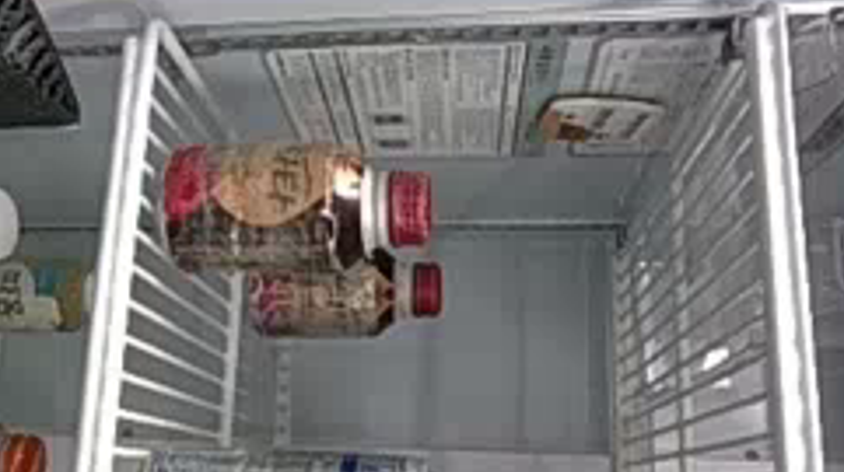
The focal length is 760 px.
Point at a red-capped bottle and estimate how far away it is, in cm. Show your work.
Location: (306, 305)
Edge pixels: (254, 314), (440, 283)
Span in pixels = sqrt((440 - 254)^2 + (314 - 283)^2) = 189 px
Physical span ≈ 12.6 cm
Depth = focal length * physical span / span in pixels = 760 * 12.6 / 189 = 50.7 cm
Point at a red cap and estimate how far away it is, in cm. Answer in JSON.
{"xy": [411, 208], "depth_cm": 36.1}
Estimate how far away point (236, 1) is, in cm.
36.9
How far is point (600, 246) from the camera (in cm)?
65.8
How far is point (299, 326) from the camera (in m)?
0.515
